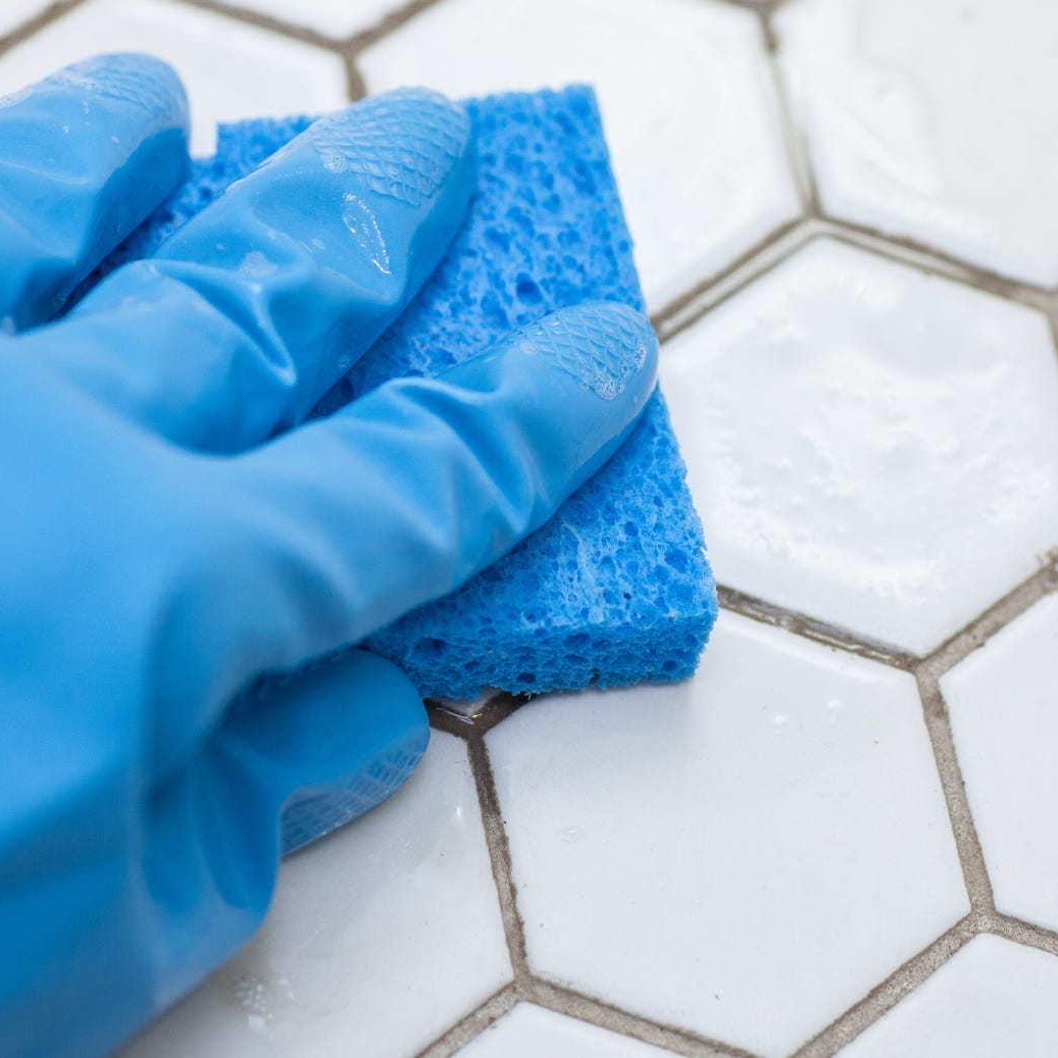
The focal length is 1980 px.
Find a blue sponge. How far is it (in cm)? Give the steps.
Position in the image: (477, 295)
Edges: (236, 131), (703, 641)
Size in the image = sqrt((703 - 236)^2 + (641 - 131)^2) = 692 px
True size: about 7.7 cm
Depth = focal length * true size / size in the image = 1980 * 7.7 / 692 = 22.0 cm
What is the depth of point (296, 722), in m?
0.203
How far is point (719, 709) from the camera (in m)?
0.229
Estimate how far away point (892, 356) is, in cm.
24.2
